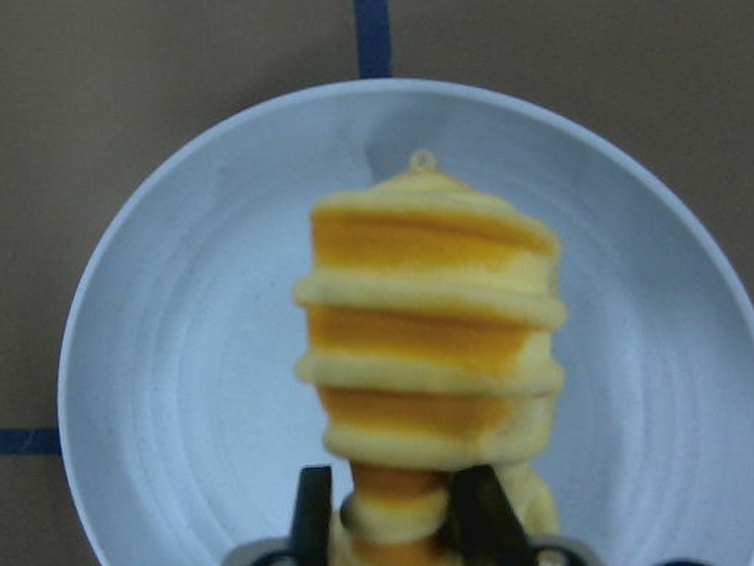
The bread near column 429, row 322 sits 4.6cm from the gripper's fingertips.
Along its own axes, the gripper should go toward the plate near column 200, row 353 by 6.1cm left and 2.3cm up.
In the gripper's forward direction, the gap from the tips to the plate near column 200, row 353 measures 6.7cm.
